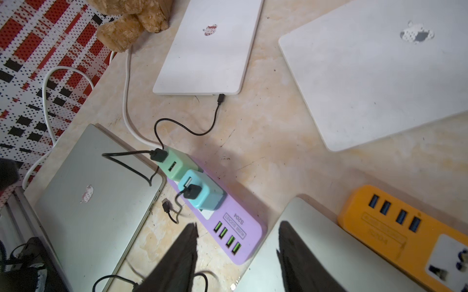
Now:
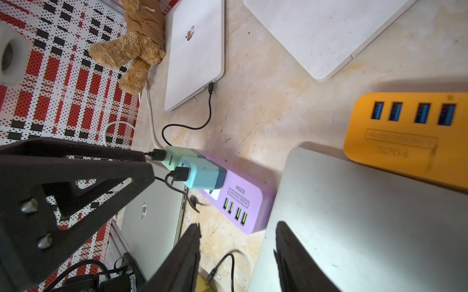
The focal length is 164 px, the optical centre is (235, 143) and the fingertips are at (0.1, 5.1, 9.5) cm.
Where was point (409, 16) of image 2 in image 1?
[399, 138]
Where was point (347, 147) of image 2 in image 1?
[347, 219]
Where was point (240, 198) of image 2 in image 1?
[237, 227]
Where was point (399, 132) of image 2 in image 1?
[384, 224]
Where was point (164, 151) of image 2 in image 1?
[166, 153]
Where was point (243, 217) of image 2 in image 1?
[234, 246]
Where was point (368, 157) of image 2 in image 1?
[359, 233]
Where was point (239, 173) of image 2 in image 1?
[239, 201]
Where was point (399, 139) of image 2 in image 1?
[383, 229]
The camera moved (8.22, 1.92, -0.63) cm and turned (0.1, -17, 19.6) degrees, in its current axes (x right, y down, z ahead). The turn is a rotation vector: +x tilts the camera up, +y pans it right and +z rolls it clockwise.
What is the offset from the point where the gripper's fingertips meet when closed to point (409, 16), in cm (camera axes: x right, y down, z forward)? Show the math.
Same point in image 1: (399, 138)
Lens distortion: small
Without the rotation = (399, 138) rotated by (-0.1, 17, -19.6) degrees = (522, 43)
Parallax in x = 522 - 409 = 113 px
Pixels from centre = 522 - 235 = 287 px
Depth = (focal length * move right - pixels from centre * move ahead) / parallax = (164 * 8.22 - 287 * (-0.63)) / 113 = (1348.08 - (-180.81)) / 113 = 1528.89 / 113 = 13.5 cm
Right of the camera: about 14.4 cm
Down from the camera: about -9.8 cm
Offset = (right, down, depth) - fingertips = (14.4, -9.8, 13.5) - (0.1, 5.1, 9.5) = (14.3, -14.9, 4.0) cm
Between the fingers? no
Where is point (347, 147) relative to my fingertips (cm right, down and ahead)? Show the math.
Same point in image 1: (347, 219)
Lens distortion: small
Without the rotation = (347, 219) rotated by (-0.1, 17, -19.6) degrees = (469, 179)
Parallax in x = 469 - 347 = 122 px
Pixels from centre = 469 - 235 = 234 px
Depth = (focal length * move right - pixels from centre * move ahead) / parallax = (164 * 8.22 - 234 * (-0.63)) / 122 = (1348.08 - (-147.42)) / 122 = 1495.5 / 122 = 12.3 cm
Right of the camera = (x - centre x) * depth / focal length = (347 - 235) * 12.3 / 164 = 8.4 cm
Down from the camera = (y - centre y) * depth / focal length = (147 - 143) * 12.3 / 164 = 0.3 cm
Offset = (right, down, depth) - fingertips = (8.4, 0.3, 12.3) - (0.1, 5.1, 9.5) = (8.3, -4.8, 2.8) cm
Between the fingers? no
